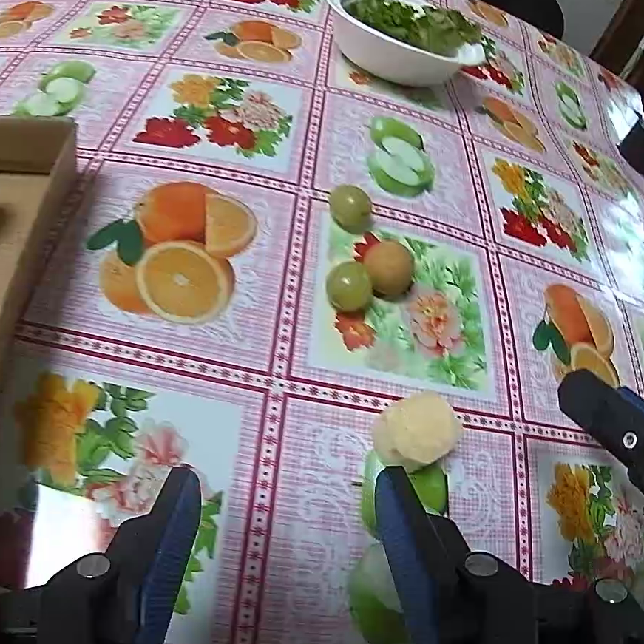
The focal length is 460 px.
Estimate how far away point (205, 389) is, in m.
0.18
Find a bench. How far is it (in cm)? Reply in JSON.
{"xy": [295, 349], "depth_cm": 20.2}
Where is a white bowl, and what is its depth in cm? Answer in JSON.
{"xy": [395, 60], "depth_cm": 29.4}
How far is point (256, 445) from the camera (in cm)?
17.8
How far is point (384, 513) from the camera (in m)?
0.11
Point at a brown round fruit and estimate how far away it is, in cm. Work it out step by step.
Position in the image: (389, 268)
Endpoints: (379, 242), (402, 296)
Span in pixels = sqrt((402 - 379)^2 + (296 - 242)^2) = 59 px
True span: about 2.9 cm
Distance from the camera = focal length * true span / span in pixels = 460 * 2.9 / 59 = 22.6 cm
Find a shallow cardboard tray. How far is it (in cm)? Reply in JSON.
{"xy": [29, 245], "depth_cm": 16.0}
